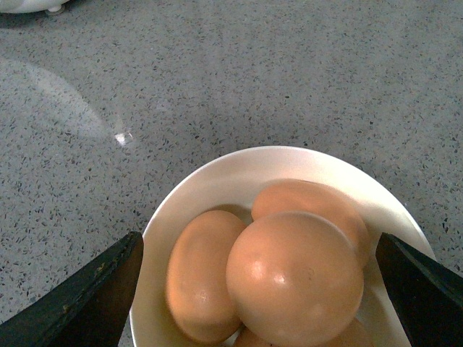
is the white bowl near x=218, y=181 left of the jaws yep
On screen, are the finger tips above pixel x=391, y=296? yep
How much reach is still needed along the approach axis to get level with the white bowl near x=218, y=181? 40 mm
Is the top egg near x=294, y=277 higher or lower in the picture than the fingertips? lower
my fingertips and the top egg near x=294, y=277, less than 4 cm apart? yep
